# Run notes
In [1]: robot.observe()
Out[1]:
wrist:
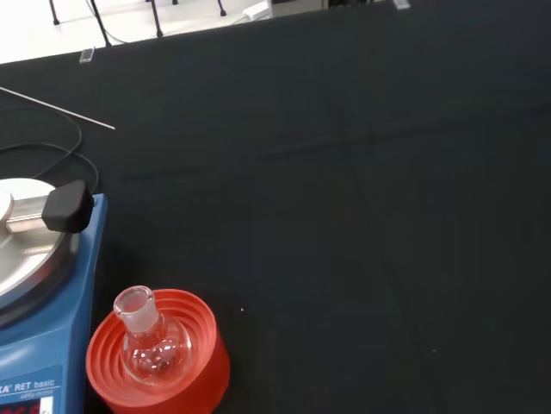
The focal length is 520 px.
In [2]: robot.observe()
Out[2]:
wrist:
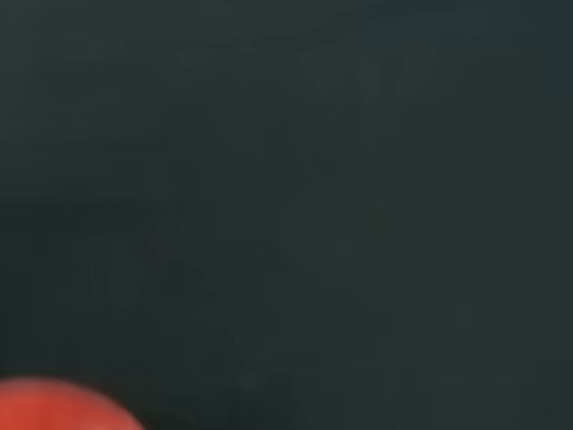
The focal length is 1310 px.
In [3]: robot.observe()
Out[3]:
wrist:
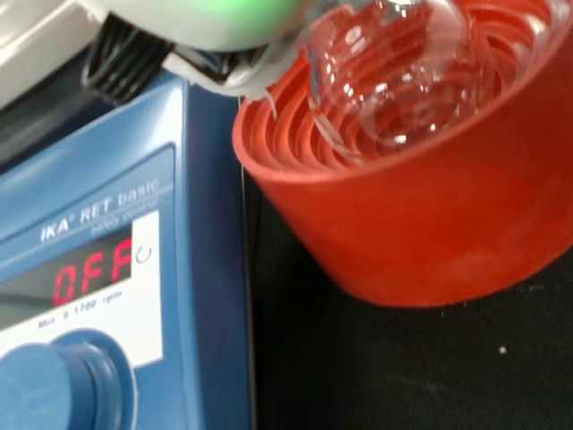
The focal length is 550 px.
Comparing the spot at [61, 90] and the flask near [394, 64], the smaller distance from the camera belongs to the flask near [394, 64].
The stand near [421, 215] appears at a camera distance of twelve centimetres.
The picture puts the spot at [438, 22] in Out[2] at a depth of forty-eight centimetres.
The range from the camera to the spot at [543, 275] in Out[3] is thirteen centimetres.
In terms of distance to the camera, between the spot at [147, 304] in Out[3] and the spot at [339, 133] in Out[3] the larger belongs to the spot at [339, 133] in Out[3].
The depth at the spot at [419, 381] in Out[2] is thirty-six centimetres.
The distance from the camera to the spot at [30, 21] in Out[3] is nineteen centimetres.
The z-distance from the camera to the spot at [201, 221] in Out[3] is fourteen centimetres.
